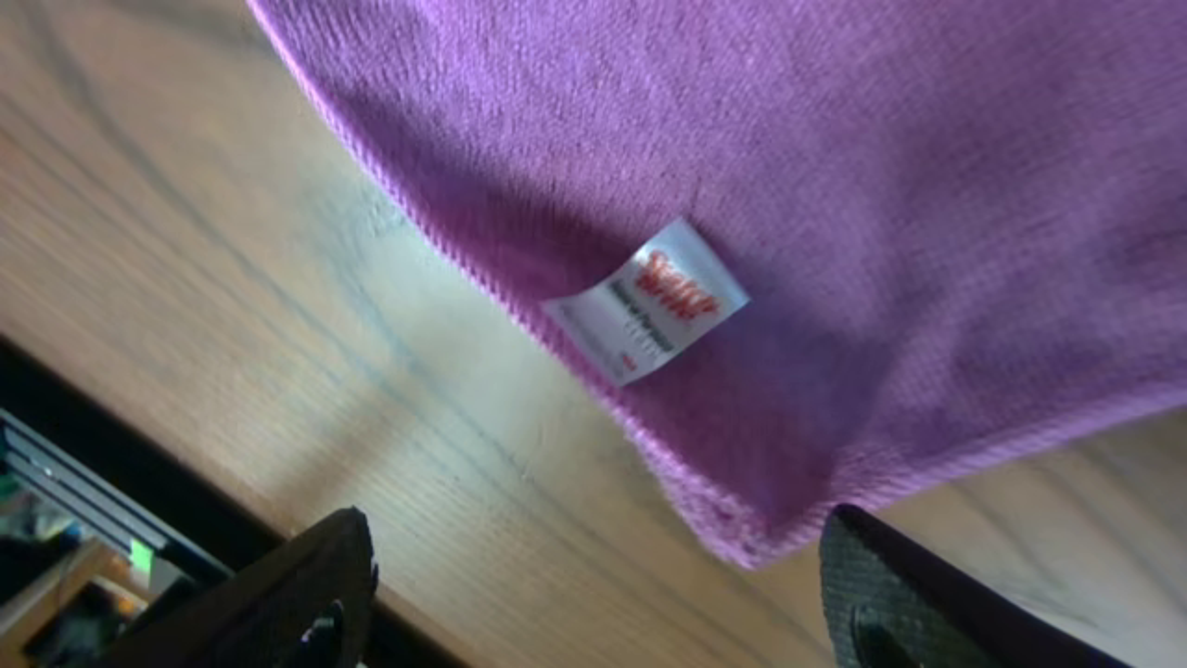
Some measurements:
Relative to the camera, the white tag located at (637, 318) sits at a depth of 0.116 m.
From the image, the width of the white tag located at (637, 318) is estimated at 0.020 m.
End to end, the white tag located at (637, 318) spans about 0.031 m.
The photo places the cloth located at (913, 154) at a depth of 0.096 m.
